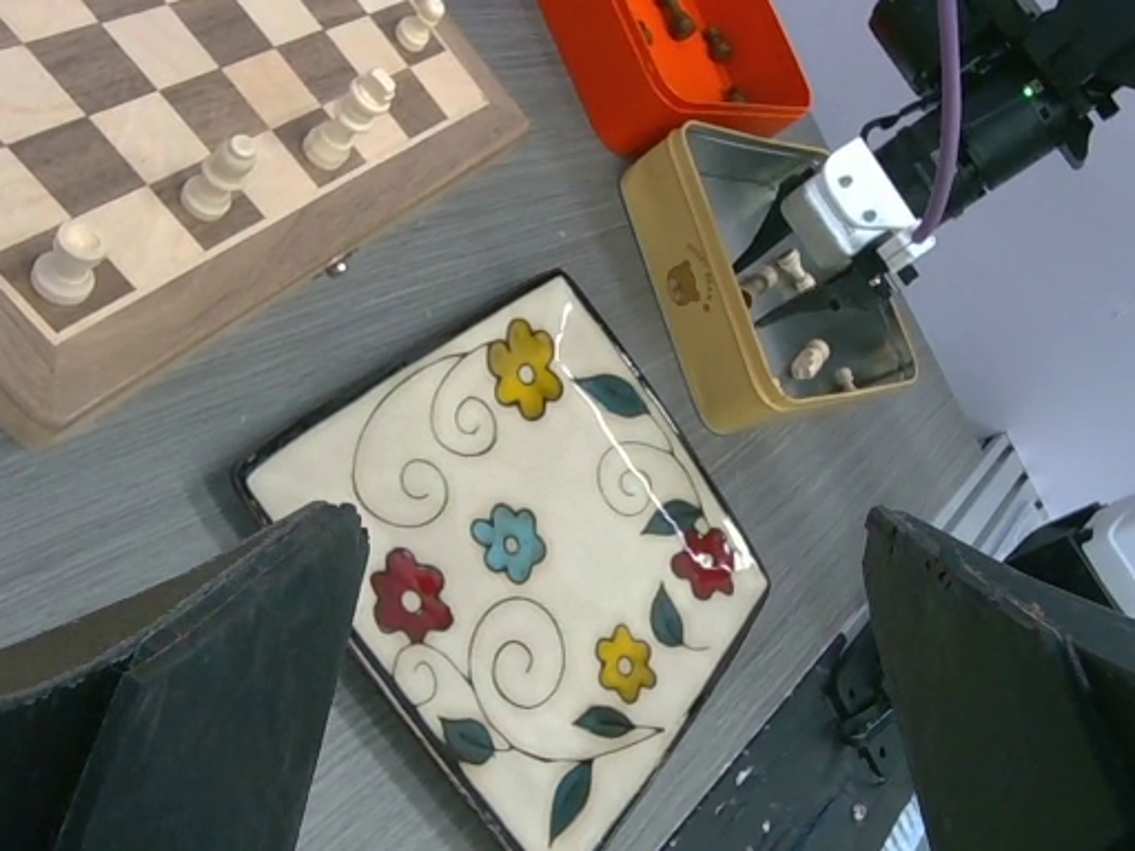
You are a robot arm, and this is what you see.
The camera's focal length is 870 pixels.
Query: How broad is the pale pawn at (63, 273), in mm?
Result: about 16 mm
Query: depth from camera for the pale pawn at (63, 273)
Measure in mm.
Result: about 268 mm
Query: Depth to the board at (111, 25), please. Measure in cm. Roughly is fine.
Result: about 32 cm
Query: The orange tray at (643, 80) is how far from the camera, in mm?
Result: about 512 mm
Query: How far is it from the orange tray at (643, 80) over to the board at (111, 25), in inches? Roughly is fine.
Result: about 11 in
